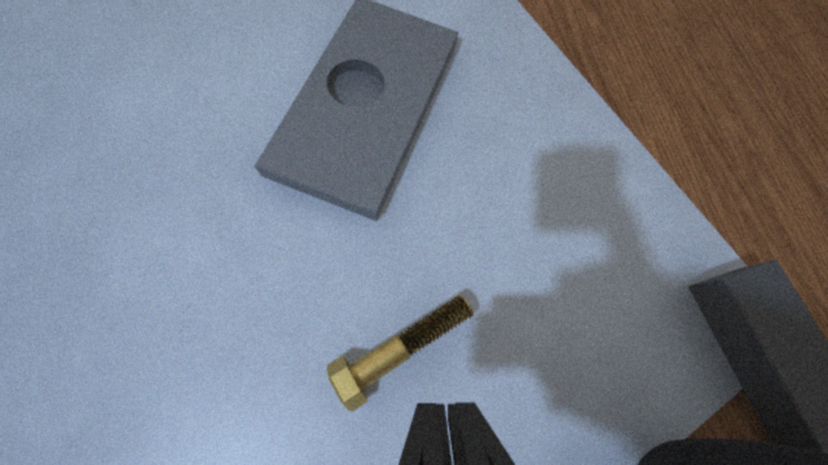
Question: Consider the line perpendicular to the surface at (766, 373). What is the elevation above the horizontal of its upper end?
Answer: 0 degrees.

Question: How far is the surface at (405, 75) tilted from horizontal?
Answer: 0 degrees.

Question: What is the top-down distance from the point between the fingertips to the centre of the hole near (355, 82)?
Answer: 15.5 cm.

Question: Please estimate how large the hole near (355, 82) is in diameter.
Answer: 3.1 cm.

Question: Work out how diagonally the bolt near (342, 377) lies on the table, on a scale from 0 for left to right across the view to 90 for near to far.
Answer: 32 degrees.

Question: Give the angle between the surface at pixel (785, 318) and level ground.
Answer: 0 degrees.

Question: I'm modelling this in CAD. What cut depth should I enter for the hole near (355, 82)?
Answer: 0.8 cm.

